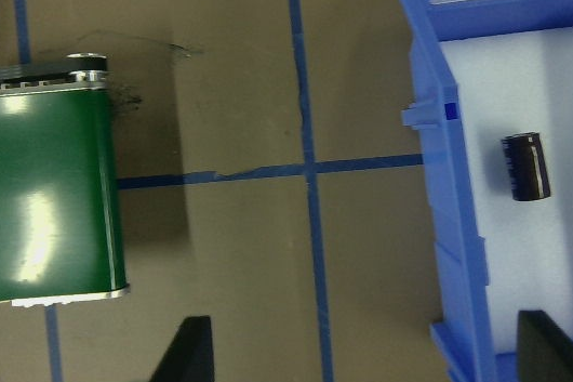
If I want the fingers aimed exactly at the capacitor near (523, 152), how do I shift them without going forward?
Options: right by 144 mm, up by 26 mm | left by 144 mm, up by 26 mm | right by 144 mm, down by 26 mm | left by 144 mm, down by 26 mm
Answer: right by 144 mm, up by 26 mm
How far is it, along the gripper's heading, from the fingertips to the capacitor near (523, 152)?
Options: 135 mm | 234 mm | 78 mm
Answer: 234 mm
